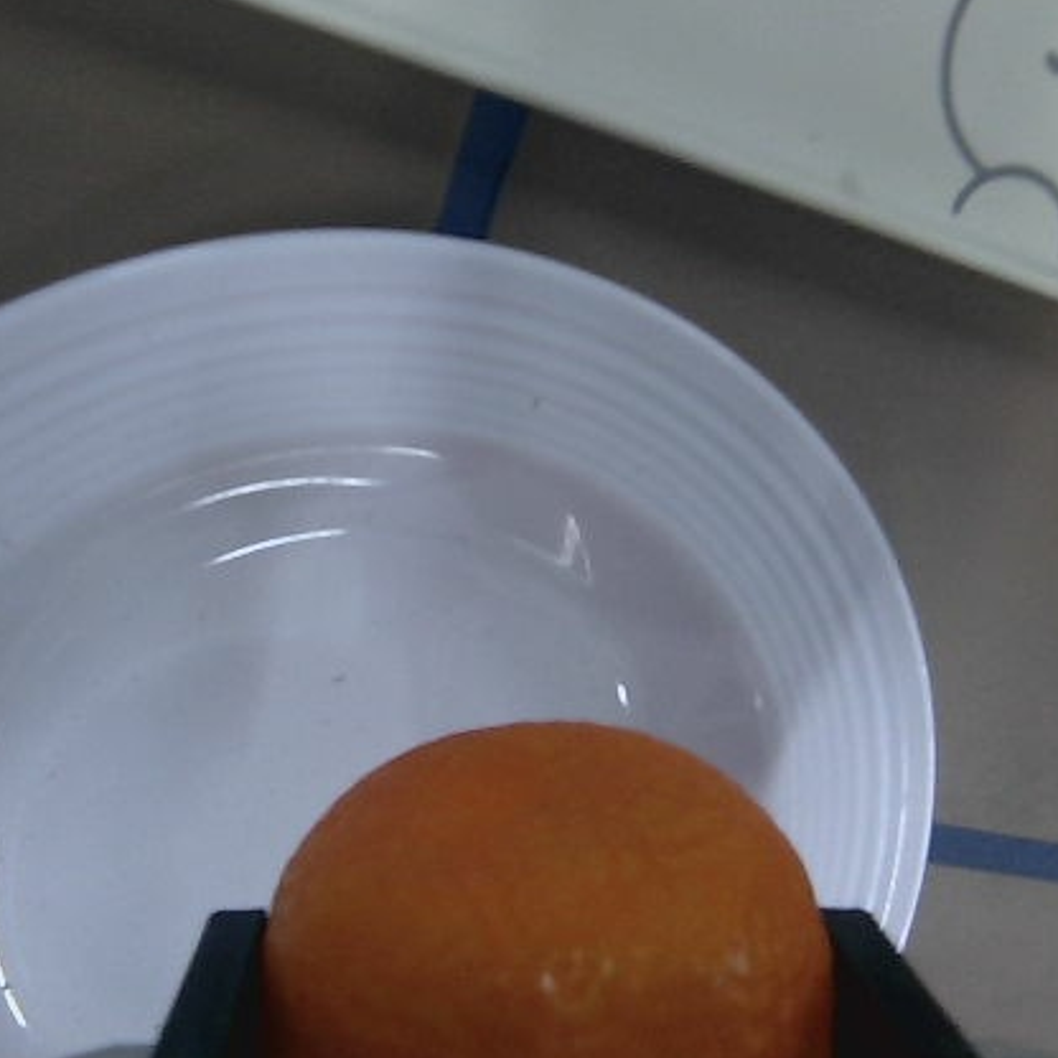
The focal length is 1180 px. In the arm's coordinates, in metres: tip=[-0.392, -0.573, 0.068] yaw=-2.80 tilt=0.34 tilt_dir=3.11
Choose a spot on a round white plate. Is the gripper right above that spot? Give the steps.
Round white plate: at (1, 693)
Spot straight below the gripper: (388, 763)
Gap right in the picture ≈ -0.066 m
Gap up in the picture ≈ 0.031 m
Picture right, in the arm's axes = (cos(yaw), sin(yaw)) = (cos(-2.80), sin(-2.80)) = (-0.942, -0.335)
Picture up, in the arm's axes = (-sin(yaw), cos(yaw)) = (0.335, -0.942)
Move = gap right × picture right + gap up × picture up = -0.066 × (-0.942, -0.335) + 0.031 × (0.335, -0.942) = (0.073, -0.007) m
New position = tip + move = (-0.392, -0.573) + (0.073, -0.007) = (-0.319, -0.580) m
Distance to move = √(0.073² + (-0.007)²) = 0.073 m
Lined up (within 0.02 m)? 0.073 ≥ 0.02, so no
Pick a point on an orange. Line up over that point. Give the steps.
Orange: at (548, 934)
Spot straight below the gripper: (388, 763)
Gap right in the picture ≈ -0.009 m (as if seen from straight overhead; perspective puts the point's pixel right of the landing spot)
Gap up in the picture ≈ 0.022 m (as if seen from straight overhead; perspective puts the point's pixel below the landing spot)
Picture right, in the arm's axes = (cos(yaw), sin(yaw)) = (cos(-2.80), sin(-2.80)) = (-0.942, -0.335)
Picture up, in the arm's axes = (-sin(yaw), cos(yaw)) = (0.335, -0.942)
Move = gap right × picture right + gap up × picture up = -0.009 × (-0.942, -0.335) + 0.022 × (0.335, -0.942) = (0.016, -0.018) m
New position = tip + move = (-0.392, -0.573) + (0.016, -0.018) = (-0.376, -0.591) m
Distance to move = √(0.016² + (-0.018)²) = 0.024 m
Lined up already (within 0.02 m)? 0.024 ≥ 0.02, so no
